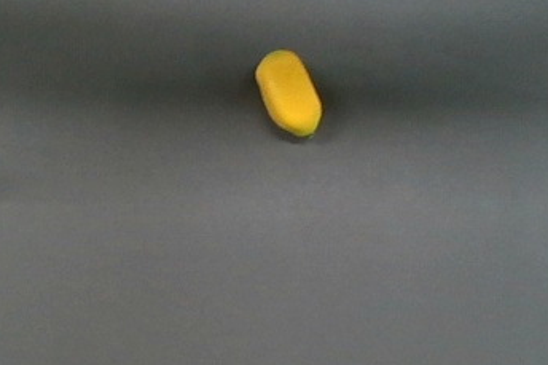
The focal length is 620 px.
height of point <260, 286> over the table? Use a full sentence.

Measured up from the table, point <260, 286> is at 0.0 in.

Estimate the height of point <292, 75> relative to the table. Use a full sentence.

Measured up from the table, point <292, 75> is at 1.8 in.

